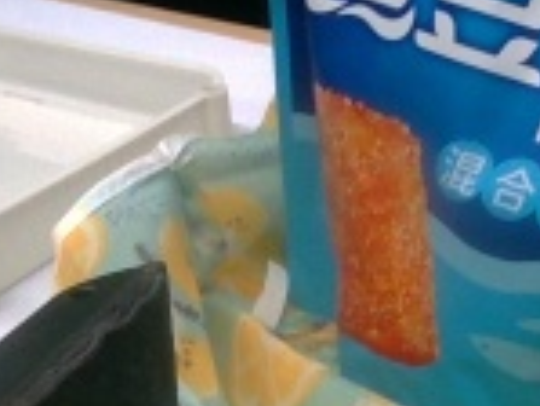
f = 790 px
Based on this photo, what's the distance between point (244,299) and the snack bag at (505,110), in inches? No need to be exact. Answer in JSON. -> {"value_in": 5}
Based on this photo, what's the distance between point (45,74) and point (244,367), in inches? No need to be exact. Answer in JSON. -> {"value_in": 14}
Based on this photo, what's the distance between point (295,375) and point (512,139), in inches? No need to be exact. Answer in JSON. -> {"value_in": 3}
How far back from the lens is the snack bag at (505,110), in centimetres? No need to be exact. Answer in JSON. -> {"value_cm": 19}
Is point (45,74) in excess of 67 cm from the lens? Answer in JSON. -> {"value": false}
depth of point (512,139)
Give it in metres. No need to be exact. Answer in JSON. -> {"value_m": 0.19}
